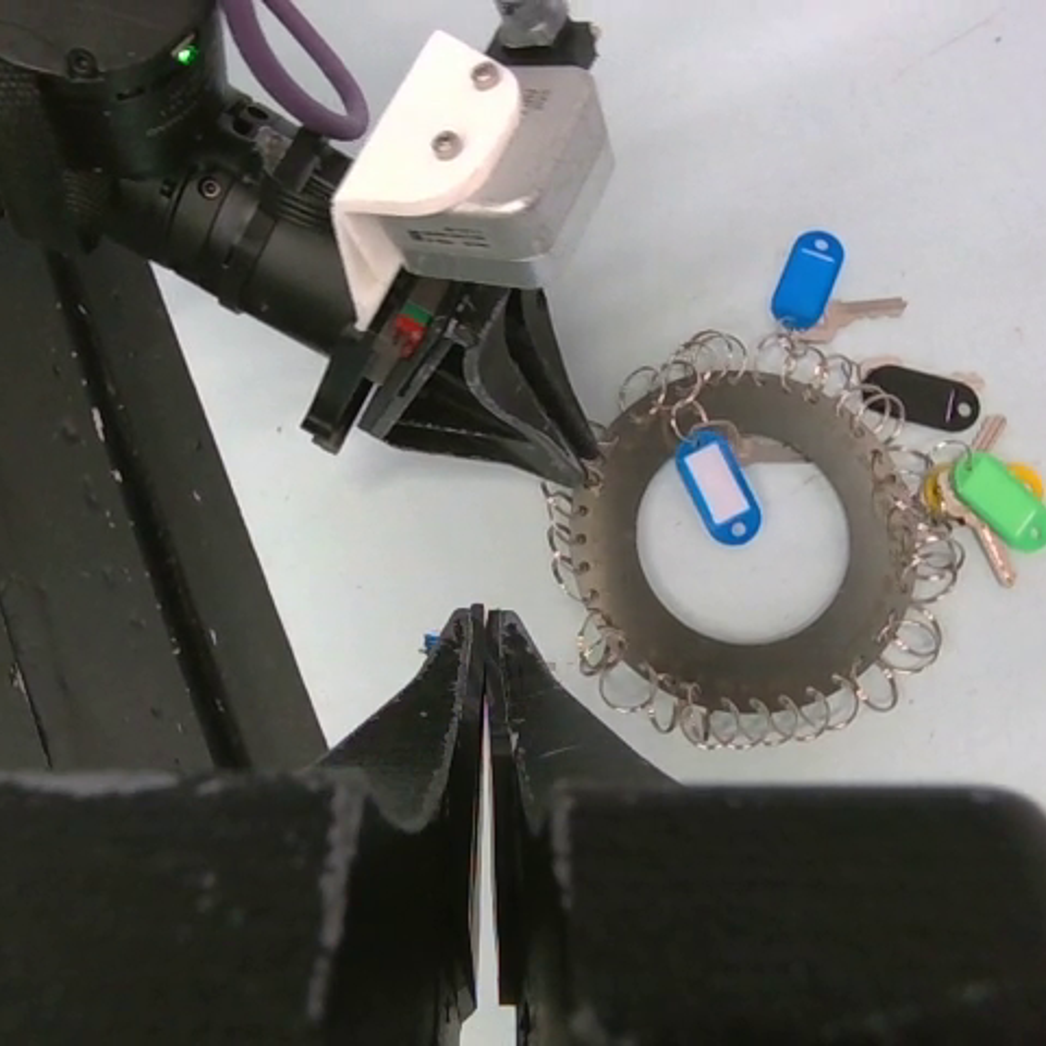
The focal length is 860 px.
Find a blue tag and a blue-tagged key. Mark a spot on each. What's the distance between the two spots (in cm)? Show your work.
Blue tag: pixel (816, 260), depth ~ 35.4 cm
Blue-tagged key: pixel (709, 467), depth ~ 34.3 cm
Offset in the image plane ~ 9.9 cm
Depth offset = 35.4 - 34.3 = 1.1 cm
Total distance = sqrt(offset in the image plane**2 + depth offset**2) = sqrt(9.9**2 + 1.1**2) = 10.0 cm
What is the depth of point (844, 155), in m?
0.372
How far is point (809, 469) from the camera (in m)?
0.344
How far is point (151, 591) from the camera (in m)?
0.336
